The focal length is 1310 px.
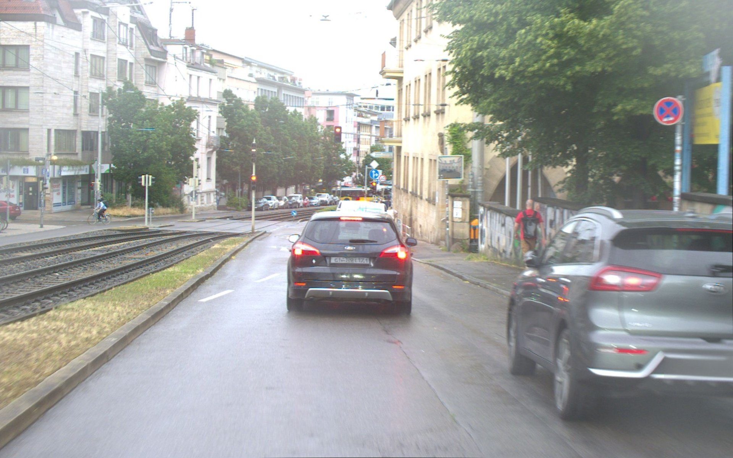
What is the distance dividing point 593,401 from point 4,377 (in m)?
4.48

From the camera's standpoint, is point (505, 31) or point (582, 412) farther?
point (505, 31)

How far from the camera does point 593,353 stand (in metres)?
8.85

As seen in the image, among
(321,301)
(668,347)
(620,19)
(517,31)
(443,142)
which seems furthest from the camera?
(443,142)

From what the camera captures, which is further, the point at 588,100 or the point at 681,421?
the point at 588,100

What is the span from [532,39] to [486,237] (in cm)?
2629

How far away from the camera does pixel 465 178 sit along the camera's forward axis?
48.6 metres

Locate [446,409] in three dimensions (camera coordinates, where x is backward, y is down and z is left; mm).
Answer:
(-9882, 1391, -619)

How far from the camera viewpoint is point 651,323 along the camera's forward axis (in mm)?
8793

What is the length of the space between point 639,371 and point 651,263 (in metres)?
0.72

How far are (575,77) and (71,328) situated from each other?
1268 cm

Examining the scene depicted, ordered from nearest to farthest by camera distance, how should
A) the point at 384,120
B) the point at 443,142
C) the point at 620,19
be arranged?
1. the point at 620,19
2. the point at 443,142
3. the point at 384,120

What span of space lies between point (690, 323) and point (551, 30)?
50.4ft

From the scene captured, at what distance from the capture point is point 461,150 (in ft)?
165

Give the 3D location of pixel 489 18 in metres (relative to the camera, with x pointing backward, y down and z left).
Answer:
(-24.37, -3.81, -2.34)

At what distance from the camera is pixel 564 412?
9.38m

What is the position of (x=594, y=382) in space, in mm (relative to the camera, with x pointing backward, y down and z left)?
(-8715, 1048, -1538)

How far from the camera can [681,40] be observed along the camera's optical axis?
918 inches

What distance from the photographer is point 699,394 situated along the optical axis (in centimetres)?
874

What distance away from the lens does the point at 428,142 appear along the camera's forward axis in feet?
211

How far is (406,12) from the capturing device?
77.1m

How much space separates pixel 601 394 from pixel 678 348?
0.60m

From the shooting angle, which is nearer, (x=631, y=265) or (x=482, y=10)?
(x=631, y=265)
